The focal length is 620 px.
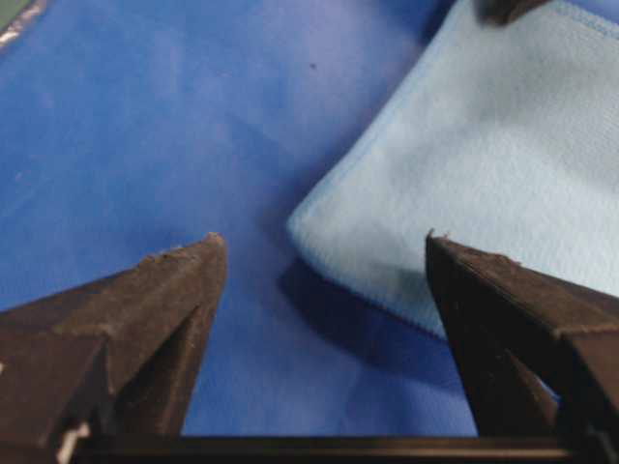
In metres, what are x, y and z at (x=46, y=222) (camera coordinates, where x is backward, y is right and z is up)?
(-0.194, -0.079, 0.002)

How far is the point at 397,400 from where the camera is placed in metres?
0.173

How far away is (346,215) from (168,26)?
10.4 centimetres

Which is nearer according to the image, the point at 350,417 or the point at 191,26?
the point at 350,417

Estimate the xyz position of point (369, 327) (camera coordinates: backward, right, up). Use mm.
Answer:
(-182, 21, -29)

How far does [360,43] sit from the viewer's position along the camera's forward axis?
0.748 feet

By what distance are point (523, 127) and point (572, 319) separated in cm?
13.1

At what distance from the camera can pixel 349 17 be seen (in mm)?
233

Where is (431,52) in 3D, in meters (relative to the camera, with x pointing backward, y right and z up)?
(-0.218, 0.047, 0.062)

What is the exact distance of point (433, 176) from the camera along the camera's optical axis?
197 millimetres

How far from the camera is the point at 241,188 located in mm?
201

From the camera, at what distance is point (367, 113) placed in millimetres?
214

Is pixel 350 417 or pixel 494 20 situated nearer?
pixel 350 417

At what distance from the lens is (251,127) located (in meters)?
0.211

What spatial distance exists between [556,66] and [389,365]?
0.404ft

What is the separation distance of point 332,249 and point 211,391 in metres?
0.054

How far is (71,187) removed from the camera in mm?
200

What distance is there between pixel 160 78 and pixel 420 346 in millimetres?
129

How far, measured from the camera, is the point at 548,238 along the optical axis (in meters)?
0.187

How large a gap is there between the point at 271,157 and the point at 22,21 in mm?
110
